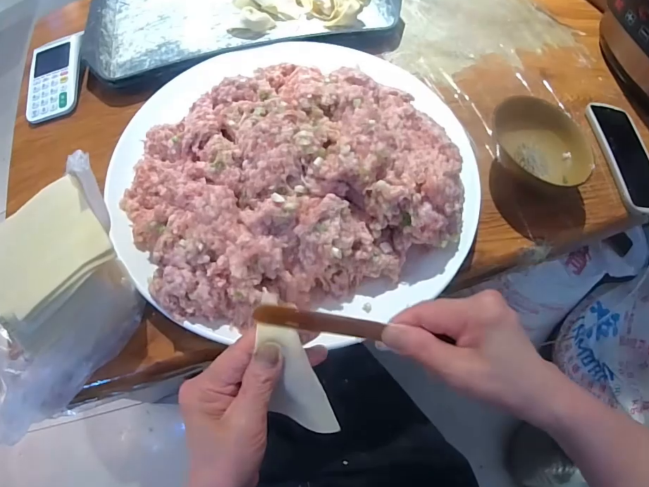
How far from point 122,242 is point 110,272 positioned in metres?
0.064

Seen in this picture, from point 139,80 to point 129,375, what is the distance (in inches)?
13.65

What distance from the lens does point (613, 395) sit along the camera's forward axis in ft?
2.568

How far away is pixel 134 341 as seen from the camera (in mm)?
346

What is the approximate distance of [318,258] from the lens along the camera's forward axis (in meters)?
0.321

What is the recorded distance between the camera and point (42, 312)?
0.260 meters

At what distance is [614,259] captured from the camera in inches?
29.23

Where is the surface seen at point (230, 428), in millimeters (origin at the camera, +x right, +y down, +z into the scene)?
(-54, 107, 232)

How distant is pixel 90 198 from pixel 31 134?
0.287 meters

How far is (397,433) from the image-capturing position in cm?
42.6

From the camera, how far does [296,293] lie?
13.32 inches

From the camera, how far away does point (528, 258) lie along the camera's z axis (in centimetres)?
40.1

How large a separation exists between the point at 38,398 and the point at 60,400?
2.1cm

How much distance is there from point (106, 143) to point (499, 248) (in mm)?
433

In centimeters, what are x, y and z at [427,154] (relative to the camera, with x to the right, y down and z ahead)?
(8.3, -7.3, 34.0)

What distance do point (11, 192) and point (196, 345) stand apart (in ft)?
1.028

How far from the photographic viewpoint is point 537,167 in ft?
1.371

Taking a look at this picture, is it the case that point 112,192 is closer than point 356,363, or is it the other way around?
point 112,192

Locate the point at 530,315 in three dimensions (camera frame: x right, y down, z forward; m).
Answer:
(0.457, 0.144, 0.870)
